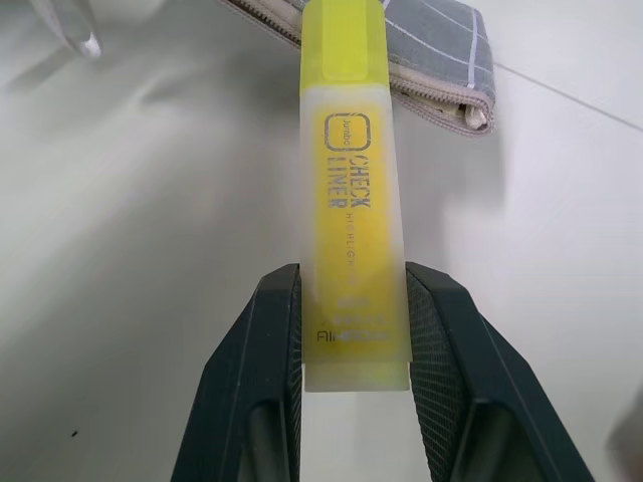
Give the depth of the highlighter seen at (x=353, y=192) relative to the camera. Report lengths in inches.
3.7 in

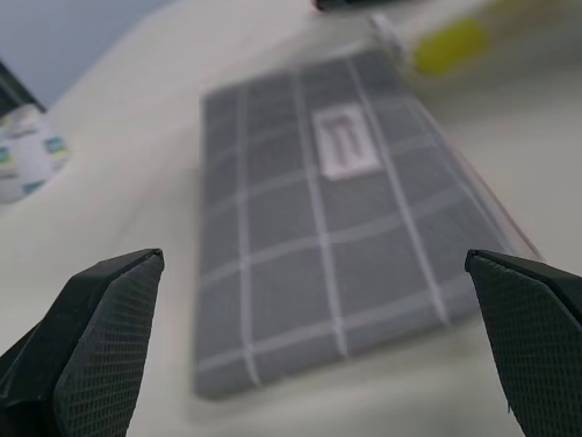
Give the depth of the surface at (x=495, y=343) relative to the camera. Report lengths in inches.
3.7 in

